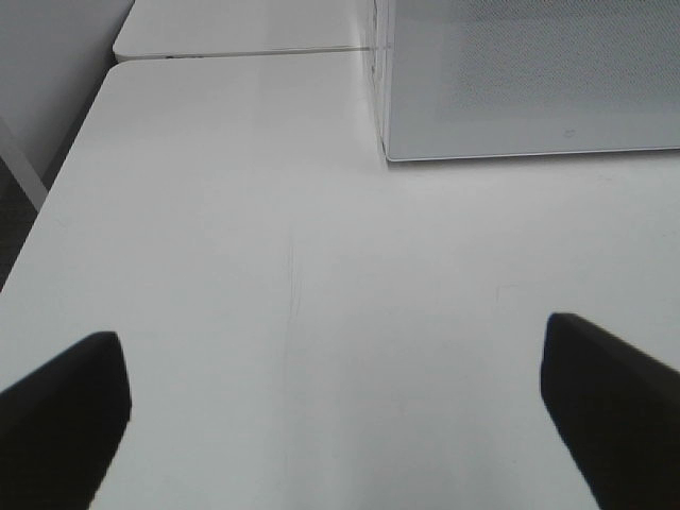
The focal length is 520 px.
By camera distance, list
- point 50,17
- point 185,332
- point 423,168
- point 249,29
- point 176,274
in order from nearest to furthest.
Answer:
1. point 185,332
2. point 176,274
3. point 423,168
4. point 50,17
5. point 249,29

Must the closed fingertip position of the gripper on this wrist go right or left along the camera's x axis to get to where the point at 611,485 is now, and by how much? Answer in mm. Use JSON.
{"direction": "right", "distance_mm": 51}

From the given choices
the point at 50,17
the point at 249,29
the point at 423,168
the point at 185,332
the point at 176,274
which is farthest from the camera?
the point at 249,29

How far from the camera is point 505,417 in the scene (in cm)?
36.7

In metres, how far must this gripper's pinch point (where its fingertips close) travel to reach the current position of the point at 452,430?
0.275

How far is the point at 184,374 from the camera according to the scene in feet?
1.315

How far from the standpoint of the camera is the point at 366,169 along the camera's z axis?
548 millimetres

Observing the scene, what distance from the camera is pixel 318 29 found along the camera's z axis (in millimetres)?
755

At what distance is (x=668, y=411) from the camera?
3.17 inches

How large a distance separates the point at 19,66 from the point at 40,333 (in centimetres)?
30.5

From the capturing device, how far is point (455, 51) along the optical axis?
446 mm

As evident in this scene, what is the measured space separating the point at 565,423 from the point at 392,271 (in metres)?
0.344

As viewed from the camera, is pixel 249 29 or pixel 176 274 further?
pixel 249 29

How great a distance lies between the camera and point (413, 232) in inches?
19.15

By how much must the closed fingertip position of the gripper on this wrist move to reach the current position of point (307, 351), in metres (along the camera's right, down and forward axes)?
(-0.024, 0.061, 0.288)

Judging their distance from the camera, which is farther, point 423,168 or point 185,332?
point 423,168

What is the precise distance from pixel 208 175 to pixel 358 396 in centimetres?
29.1

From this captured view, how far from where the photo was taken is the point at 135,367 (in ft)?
1.334

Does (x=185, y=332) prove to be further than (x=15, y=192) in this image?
No

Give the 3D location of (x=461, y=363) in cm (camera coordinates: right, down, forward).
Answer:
(9.3, 9.9, 39.5)

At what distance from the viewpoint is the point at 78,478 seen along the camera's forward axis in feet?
0.327

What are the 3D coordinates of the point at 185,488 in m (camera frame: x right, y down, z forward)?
(-0.100, 0.167, 0.346)

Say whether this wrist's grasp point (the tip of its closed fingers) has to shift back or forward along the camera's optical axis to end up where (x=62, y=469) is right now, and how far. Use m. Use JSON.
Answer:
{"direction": "back", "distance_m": 0.026}

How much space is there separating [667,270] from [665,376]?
1.369 feet

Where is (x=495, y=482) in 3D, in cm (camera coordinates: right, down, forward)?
(10.1, 16.1, 33.9)

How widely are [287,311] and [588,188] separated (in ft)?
1.032

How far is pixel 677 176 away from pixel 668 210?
2.07 inches
